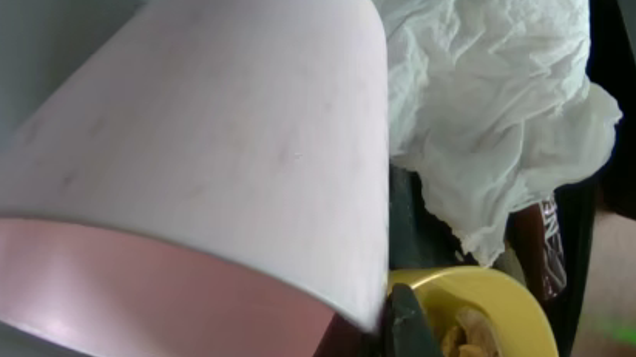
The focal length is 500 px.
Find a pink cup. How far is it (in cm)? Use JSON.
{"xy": [196, 150], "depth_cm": 7.6}
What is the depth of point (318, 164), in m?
0.085
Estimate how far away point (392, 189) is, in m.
0.198
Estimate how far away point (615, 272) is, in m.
0.316
